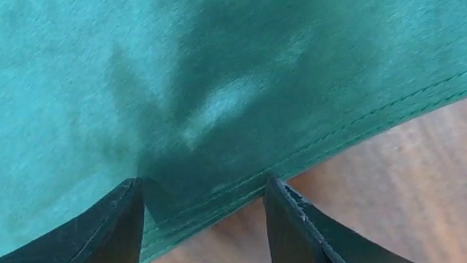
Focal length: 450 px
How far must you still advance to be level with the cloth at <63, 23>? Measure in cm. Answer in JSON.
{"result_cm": 3.7}

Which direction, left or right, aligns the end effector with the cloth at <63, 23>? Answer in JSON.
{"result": "left"}

